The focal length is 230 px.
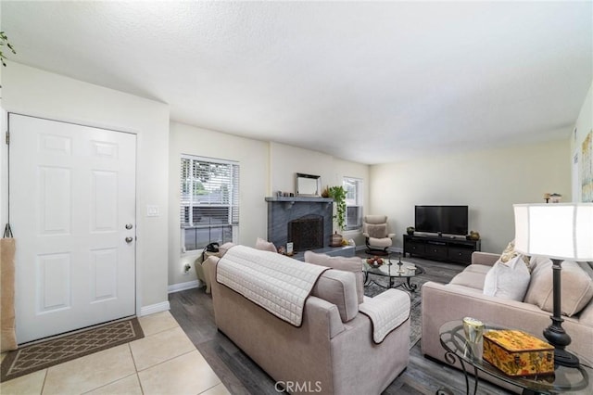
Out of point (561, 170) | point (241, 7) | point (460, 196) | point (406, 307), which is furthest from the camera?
point (460, 196)

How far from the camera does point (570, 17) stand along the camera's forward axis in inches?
59.2

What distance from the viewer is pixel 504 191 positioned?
4879 millimetres

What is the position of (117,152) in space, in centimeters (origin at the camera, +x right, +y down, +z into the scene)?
(-199, -50, 261)

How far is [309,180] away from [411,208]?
3061 mm

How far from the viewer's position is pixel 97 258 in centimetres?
248

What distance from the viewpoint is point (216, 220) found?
12.9 ft

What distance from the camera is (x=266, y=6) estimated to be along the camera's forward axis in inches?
57.2

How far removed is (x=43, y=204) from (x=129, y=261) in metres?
0.94

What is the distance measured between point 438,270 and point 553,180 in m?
2.64

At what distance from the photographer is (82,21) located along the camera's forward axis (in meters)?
1.60

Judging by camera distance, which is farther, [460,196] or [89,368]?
[460,196]

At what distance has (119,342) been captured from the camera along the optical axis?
86.1 inches

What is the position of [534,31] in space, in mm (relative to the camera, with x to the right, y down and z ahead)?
(1647, -1152, 1628)

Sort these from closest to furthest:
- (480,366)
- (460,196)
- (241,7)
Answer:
(480,366) < (241,7) < (460,196)

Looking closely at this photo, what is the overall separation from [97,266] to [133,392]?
1.44 metres

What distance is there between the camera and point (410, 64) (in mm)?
2033

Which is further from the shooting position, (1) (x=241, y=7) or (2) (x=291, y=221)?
(2) (x=291, y=221)

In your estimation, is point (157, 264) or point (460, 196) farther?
point (460, 196)

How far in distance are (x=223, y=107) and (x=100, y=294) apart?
250 centimetres

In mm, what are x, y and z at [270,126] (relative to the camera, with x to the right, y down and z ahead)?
(-414, -1110, 3680)

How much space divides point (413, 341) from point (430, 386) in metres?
0.57

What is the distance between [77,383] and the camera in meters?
1.70
